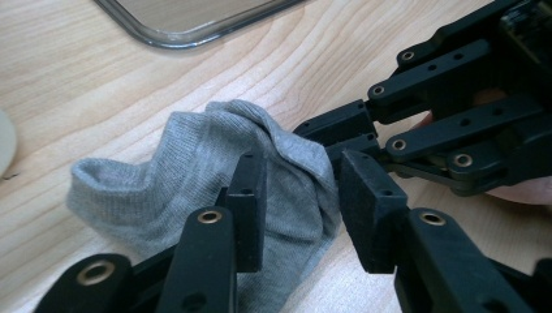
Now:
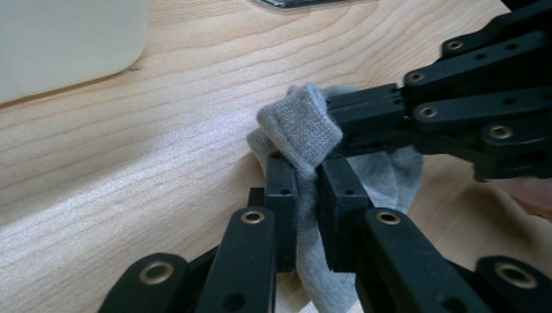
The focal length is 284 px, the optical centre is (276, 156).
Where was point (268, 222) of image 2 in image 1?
on the gripper
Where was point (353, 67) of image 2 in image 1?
[282, 93]
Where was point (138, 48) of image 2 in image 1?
[1, 158]
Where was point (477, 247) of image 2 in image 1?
hidden
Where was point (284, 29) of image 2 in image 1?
[195, 72]
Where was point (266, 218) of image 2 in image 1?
on the gripper
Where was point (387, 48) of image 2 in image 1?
[320, 59]
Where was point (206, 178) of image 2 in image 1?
hidden
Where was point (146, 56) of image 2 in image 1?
[26, 156]
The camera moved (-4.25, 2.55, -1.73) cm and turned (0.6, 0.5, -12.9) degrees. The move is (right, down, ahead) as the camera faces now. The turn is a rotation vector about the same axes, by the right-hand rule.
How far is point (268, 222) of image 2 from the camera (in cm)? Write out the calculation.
Same point in image 1: it moves with the camera, so can't triangulate
Depth by eye ≈ 6.8 cm
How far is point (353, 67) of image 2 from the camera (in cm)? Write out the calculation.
Same point in image 1: (282, 93)
Lens distortion: small
With the camera's turn undone = (282, 93) rotated by (-0.6, -0.5, 12.9) degrees = (293, 99)
Shift in x = 293 - 353 = -60 px
Pixels from centre = 293 - 276 = 17 px
Depth = (focal length * move right - pixels from centre * move ahead) / shift = (284 * (-4.25) - 17 * (-1.73)) / (-60) = (-1207 - (-29.41)) / (-60) = -1177.59 / (-60) = 19.6 cm
